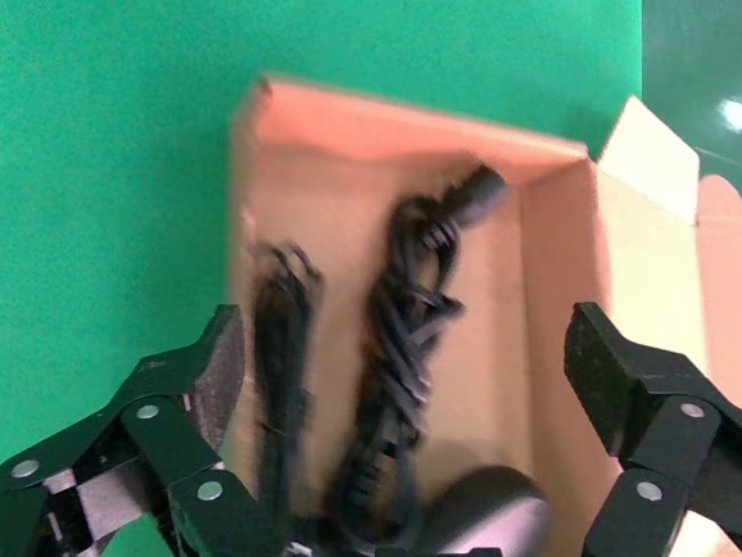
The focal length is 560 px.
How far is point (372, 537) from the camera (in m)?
0.26
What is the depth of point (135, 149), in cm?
23.7
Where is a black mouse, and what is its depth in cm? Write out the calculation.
Pixel: (485, 512)
Opposite edges: (428, 506), (548, 517)
Span in pixels = sqrt((548 - 428)^2 + (517 - 506)^2) = 121 px
Actual span ≈ 6.3 cm
Distance = focal length * actual span / span in pixels = 560 * 6.3 / 121 = 29.2 cm
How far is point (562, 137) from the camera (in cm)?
35.7
